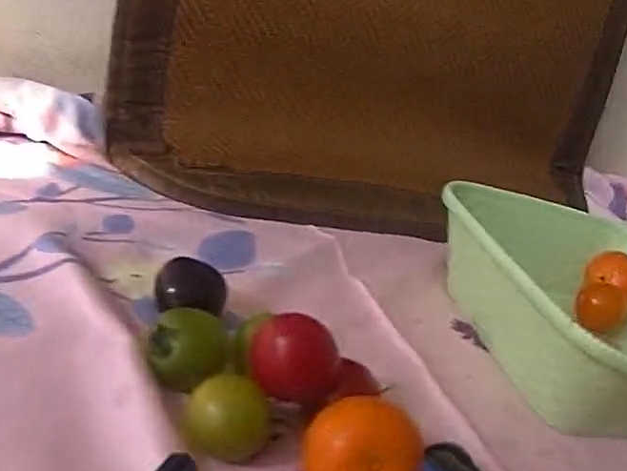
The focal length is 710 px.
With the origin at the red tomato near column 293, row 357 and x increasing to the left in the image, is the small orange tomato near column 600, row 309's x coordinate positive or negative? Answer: Negative.
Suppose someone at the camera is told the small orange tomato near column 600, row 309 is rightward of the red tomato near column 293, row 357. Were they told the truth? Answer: Yes.
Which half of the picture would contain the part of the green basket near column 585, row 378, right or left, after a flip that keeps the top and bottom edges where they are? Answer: Left.
